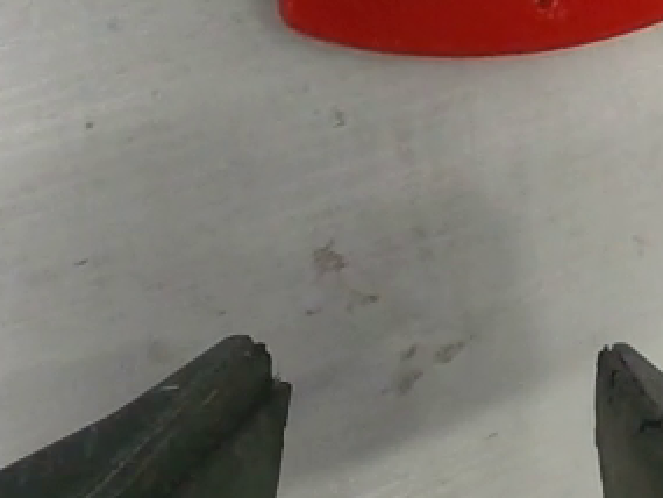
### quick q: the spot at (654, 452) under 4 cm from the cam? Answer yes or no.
No

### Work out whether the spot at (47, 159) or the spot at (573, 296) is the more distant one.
The spot at (573, 296)

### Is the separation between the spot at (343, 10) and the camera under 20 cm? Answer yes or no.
Yes

